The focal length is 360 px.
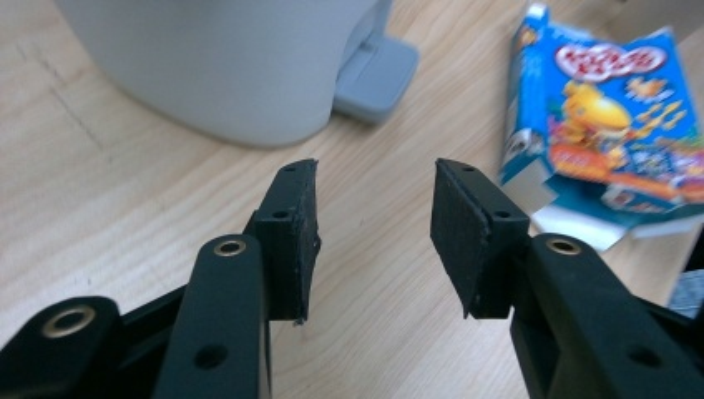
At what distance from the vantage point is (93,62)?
0.793 feet

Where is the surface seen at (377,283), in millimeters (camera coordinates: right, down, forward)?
(13, 44, 191)

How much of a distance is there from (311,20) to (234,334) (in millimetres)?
140

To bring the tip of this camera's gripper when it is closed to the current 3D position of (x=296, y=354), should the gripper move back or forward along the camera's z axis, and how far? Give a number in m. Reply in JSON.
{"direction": "forward", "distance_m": 0.058}

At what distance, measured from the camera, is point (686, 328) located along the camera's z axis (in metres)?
0.064

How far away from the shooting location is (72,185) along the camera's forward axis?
197mm

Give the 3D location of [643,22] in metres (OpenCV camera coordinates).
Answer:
(0.248, -0.151, 0.305)

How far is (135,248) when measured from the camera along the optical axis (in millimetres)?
185

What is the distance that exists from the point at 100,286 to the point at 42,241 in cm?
4.1

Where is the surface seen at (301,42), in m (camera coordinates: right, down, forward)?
(-0.023, -0.071, 0.163)

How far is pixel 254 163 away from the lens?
0.218 meters

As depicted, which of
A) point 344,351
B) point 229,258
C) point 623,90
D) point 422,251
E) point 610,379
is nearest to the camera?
point 610,379

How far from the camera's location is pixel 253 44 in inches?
6.22

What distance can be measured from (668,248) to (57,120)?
385 millimetres

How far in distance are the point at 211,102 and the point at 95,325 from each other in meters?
0.159

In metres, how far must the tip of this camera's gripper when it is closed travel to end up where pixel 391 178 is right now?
0.115

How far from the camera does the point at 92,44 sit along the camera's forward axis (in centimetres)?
20.1

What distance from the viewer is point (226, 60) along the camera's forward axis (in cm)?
16.7

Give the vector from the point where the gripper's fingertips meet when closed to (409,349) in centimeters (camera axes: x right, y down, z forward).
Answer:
(1.8, 7.2, 6.5)

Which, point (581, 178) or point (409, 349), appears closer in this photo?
point (409, 349)

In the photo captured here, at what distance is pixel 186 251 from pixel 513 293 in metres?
0.162

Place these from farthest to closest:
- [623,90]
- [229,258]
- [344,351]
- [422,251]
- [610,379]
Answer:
[623,90], [422,251], [344,351], [229,258], [610,379]

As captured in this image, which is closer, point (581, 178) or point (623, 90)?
point (581, 178)

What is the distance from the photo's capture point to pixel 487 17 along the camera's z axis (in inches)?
12.83

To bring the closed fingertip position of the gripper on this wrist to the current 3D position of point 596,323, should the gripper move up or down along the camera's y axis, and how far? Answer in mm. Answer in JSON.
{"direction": "down", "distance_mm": 17}

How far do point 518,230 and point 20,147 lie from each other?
262mm

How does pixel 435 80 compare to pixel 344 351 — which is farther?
pixel 435 80
